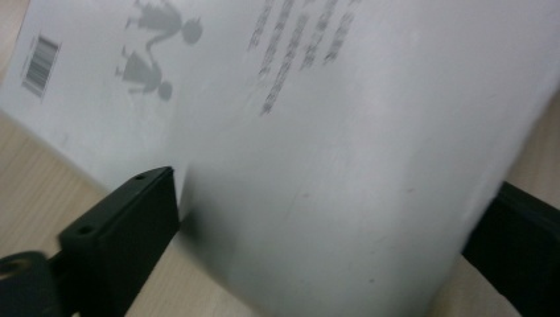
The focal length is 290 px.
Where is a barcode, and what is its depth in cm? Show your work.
Position in the image: (45, 50)
Endpoints: (31, 91), (49, 41)
Span in pixels = sqrt((49 - 31)^2 + (91 - 41)^2) = 53 px
Physical span: about 2.9 cm
Distance = focal length * physical span / span in pixels = 290 * 2.9 / 53 = 15.9 cm
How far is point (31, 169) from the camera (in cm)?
17.4
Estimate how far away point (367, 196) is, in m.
0.068
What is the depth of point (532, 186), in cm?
11.4
